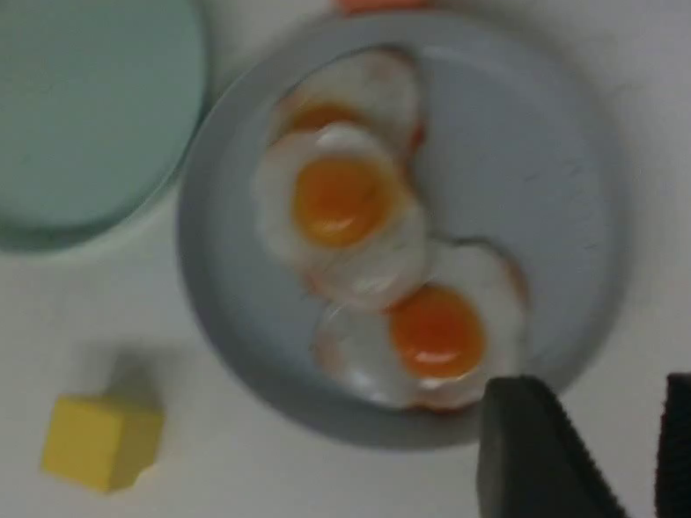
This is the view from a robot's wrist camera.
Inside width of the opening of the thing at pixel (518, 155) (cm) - 17 centimetres
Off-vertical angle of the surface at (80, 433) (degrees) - 88 deg
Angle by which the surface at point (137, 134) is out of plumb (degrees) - 89 deg
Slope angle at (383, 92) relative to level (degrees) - 1 deg
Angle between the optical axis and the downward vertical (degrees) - 19 deg
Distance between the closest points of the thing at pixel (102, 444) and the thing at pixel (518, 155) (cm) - 4 centimetres
